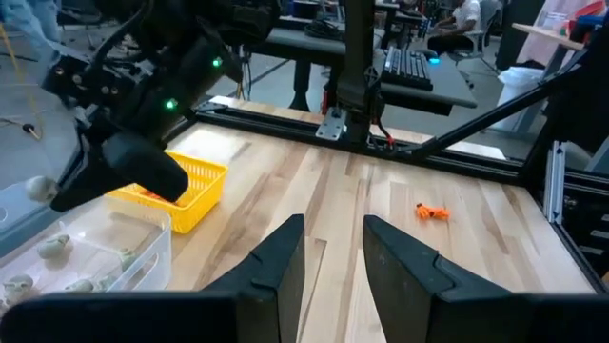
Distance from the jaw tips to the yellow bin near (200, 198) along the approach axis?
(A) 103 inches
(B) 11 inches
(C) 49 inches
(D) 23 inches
B
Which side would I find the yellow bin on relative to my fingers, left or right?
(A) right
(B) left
B
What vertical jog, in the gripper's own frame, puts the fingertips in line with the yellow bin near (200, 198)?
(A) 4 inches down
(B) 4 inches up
A
